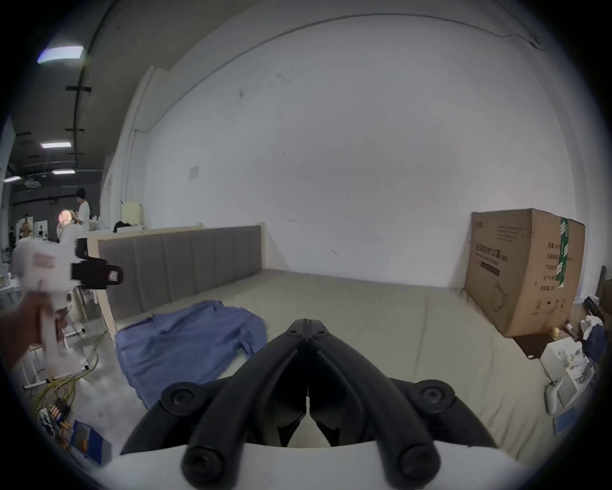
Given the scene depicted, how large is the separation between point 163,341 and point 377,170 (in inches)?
54.62

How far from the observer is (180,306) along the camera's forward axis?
2.307 feet

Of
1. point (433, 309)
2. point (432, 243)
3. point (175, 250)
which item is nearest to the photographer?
point (433, 309)

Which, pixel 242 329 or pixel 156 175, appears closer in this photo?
pixel 242 329

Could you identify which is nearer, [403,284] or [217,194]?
[403,284]

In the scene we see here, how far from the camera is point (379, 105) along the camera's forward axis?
966mm

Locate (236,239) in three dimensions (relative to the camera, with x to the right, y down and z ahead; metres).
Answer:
(-0.464, -0.040, 1.158)

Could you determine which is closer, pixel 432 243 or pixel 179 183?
pixel 432 243

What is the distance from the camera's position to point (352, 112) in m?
1.054

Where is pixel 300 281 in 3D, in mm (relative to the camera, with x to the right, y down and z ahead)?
(-32, 232, 1152)

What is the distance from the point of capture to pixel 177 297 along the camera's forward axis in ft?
2.493

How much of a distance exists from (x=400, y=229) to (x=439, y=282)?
1.477ft

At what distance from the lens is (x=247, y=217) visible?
1524 millimetres

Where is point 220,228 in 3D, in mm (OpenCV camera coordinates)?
(-524, -106, 1036)

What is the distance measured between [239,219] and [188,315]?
1098 mm

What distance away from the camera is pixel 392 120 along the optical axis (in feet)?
3.130

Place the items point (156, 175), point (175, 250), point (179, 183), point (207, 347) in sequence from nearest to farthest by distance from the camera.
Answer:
point (207, 347) < point (175, 250) < point (179, 183) < point (156, 175)

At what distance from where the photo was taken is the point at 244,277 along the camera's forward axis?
1240 mm

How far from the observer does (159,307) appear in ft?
2.133

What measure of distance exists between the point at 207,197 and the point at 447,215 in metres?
2.127

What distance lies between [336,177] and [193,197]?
66.13 inches

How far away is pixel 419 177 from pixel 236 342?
1.269 m

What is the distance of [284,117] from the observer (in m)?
1.272
